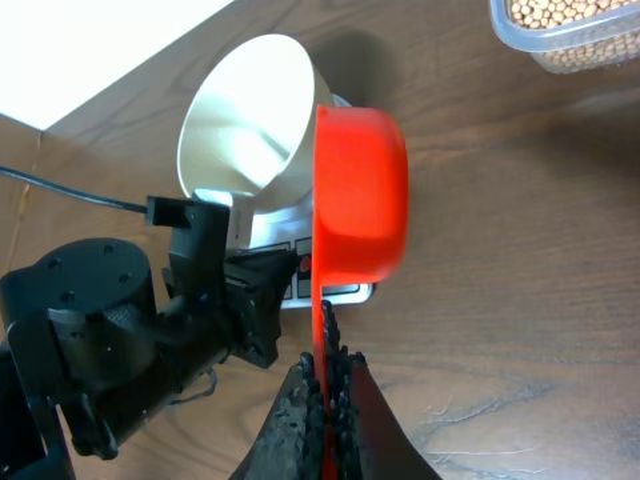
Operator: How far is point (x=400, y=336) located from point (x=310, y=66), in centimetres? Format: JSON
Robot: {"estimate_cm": 23}
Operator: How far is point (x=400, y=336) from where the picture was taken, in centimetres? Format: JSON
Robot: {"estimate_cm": 35}
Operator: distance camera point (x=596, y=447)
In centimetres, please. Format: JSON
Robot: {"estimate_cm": 26}
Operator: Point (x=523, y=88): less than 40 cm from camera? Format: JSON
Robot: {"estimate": true}
